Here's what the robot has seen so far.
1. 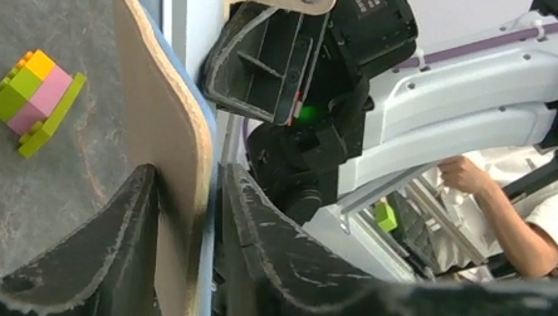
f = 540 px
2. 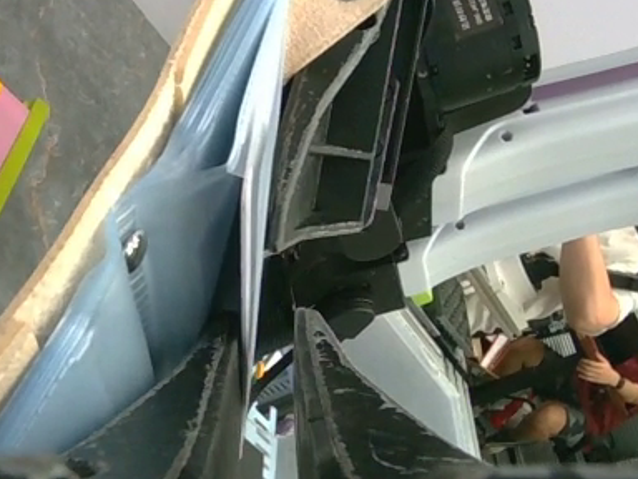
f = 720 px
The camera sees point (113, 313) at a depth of 100 mm.
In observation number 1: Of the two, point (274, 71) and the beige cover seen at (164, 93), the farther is point (274, 71).
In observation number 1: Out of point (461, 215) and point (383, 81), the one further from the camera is point (461, 215).
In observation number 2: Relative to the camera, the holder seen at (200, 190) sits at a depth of 118 mm.
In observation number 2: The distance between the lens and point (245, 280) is 128 mm.
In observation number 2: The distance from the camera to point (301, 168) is 179 mm.
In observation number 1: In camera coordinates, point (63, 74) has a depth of 427 mm.
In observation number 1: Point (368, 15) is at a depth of 362 mm.
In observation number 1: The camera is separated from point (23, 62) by 403 mm.
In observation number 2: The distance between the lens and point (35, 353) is 86 mm.
